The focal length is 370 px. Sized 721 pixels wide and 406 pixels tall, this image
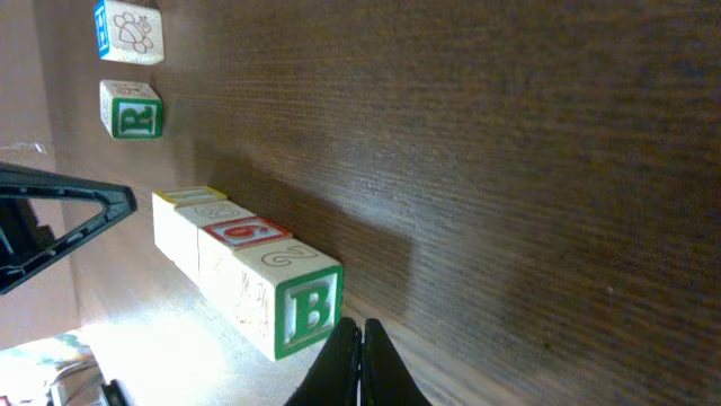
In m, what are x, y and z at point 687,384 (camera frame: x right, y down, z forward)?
(0.063, 0.034, 0.069)

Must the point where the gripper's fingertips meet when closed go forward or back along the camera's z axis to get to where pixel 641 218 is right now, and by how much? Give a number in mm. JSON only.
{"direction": "back", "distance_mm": 24}

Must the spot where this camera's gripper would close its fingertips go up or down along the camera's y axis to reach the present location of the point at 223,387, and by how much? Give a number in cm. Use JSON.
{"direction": "down", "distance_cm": 8.5}

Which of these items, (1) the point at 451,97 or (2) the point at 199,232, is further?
(2) the point at 199,232

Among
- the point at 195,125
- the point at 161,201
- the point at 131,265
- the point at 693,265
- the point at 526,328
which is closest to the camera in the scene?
the point at 693,265

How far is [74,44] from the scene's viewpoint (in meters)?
0.460

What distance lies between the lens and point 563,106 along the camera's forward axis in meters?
0.078

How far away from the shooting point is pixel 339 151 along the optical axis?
0.130 meters

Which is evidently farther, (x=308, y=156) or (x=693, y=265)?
(x=308, y=156)

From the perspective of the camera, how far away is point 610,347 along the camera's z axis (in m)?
0.077

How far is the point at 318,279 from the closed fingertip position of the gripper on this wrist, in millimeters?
36

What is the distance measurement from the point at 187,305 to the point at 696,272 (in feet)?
0.926

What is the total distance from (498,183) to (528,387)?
52 mm

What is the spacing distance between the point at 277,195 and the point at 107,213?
12.1 cm

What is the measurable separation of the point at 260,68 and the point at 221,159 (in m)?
0.061

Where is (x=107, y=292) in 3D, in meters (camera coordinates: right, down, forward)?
(-0.343, 0.125, 0.498)

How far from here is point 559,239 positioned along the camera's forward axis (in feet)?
0.269

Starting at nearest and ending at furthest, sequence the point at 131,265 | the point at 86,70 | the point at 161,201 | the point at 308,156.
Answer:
the point at 308,156, the point at 161,201, the point at 131,265, the point at 86,70

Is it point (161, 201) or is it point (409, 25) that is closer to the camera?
point (409, 25)

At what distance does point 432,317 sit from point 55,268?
931mm

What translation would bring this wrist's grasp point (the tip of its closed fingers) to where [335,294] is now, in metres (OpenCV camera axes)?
(-0.008, -0.001, 0.040)

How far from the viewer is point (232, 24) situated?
17.3 cm

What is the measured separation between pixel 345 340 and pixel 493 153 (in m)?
0.057

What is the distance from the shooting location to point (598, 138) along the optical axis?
0.244 feet

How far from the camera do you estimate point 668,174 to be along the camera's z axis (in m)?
0.067

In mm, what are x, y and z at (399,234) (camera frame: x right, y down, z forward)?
(13, 10, 115)

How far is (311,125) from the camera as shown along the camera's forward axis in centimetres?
14.0
